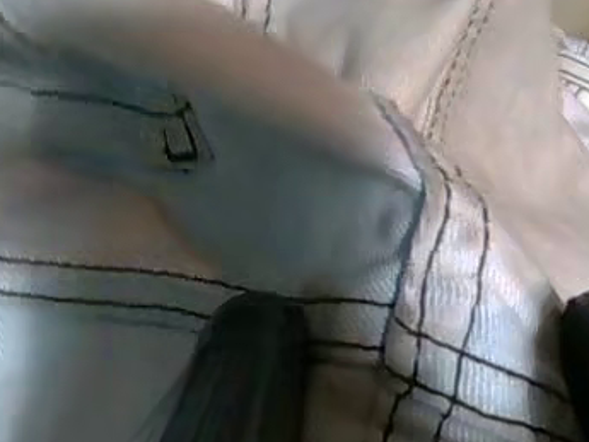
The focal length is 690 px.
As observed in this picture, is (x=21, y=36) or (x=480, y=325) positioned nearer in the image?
(x=480, y=325)

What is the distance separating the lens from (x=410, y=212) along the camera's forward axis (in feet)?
0.288

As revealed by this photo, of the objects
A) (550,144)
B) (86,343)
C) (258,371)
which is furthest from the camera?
(550,144)

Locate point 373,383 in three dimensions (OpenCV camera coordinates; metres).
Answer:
(0.010, 0.021, 0.088)

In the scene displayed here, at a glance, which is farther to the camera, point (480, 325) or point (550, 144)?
point (550, 144)

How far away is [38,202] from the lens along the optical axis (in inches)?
4.78

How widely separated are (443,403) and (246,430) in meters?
0.029

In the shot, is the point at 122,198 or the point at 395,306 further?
the point at 122,198

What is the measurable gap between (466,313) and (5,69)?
0.094 m

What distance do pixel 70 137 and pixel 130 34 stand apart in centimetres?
2.3

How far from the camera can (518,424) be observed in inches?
3.32

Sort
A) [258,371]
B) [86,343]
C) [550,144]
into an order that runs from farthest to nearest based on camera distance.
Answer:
[550,144]
[86,343]
[258,371]

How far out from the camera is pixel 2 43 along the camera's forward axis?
5.03 inches

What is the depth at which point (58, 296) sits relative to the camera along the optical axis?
0.369ft

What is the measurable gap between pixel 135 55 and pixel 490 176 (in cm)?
6.9

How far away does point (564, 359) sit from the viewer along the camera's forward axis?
8.7 cm

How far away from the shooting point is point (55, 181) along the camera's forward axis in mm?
124

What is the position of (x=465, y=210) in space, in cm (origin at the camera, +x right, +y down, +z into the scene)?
(2.3, -0.1, 9.0)

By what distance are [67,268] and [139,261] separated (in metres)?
0.011

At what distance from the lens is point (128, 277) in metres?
0.112

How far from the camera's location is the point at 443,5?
137mm

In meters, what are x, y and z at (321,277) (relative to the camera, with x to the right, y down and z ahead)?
(0.004, 0.008, 0.095)
